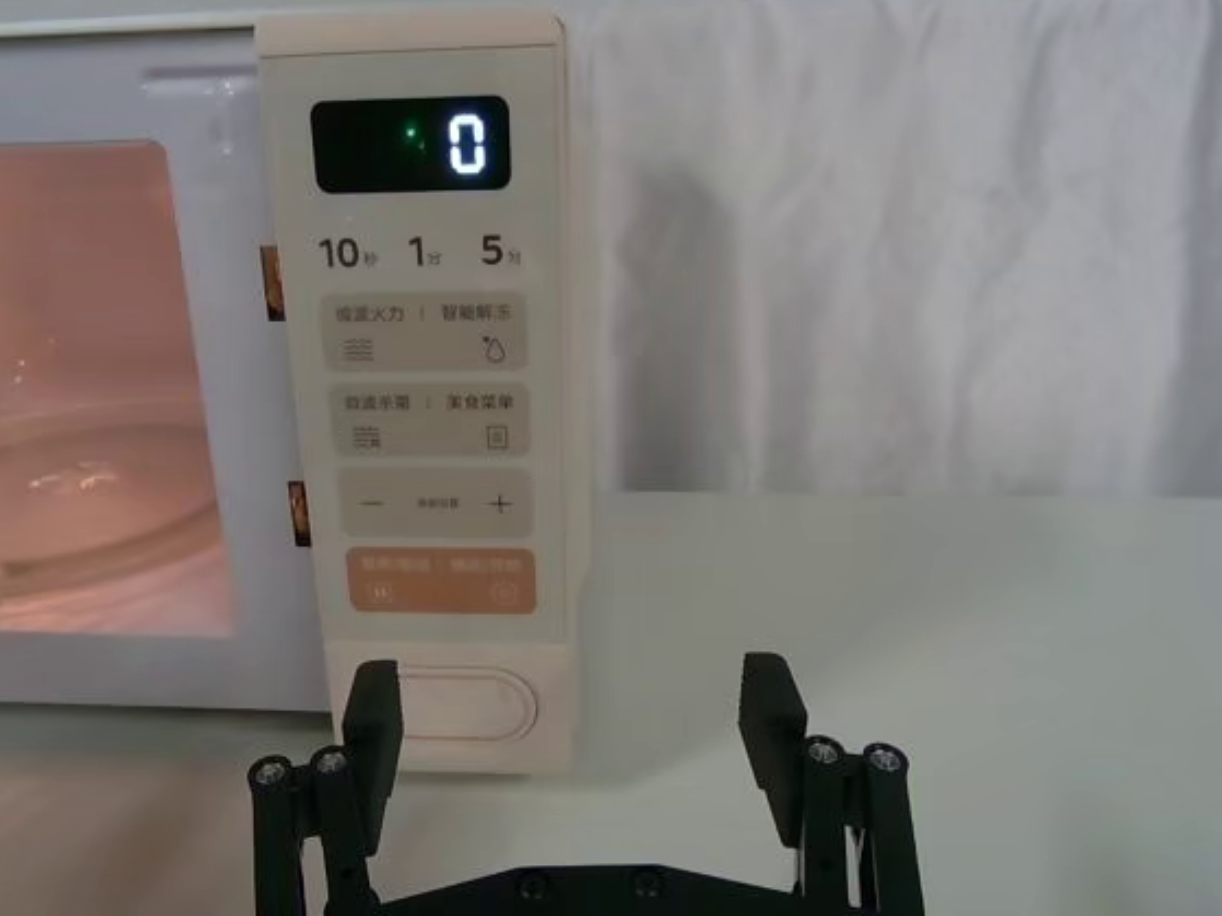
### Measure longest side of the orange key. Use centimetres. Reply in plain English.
The longest visible dimension of the orange key is 5.9 centimetres.

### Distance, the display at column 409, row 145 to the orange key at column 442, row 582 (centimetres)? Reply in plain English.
From the display to the orange key it is 13.1 centimetres.

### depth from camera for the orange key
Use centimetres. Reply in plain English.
The camera is separated from the orange key by 26.9 centimetres.

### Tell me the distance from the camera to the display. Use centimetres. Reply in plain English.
The distance between the camera and the display comes out to 22.9 centimetres.

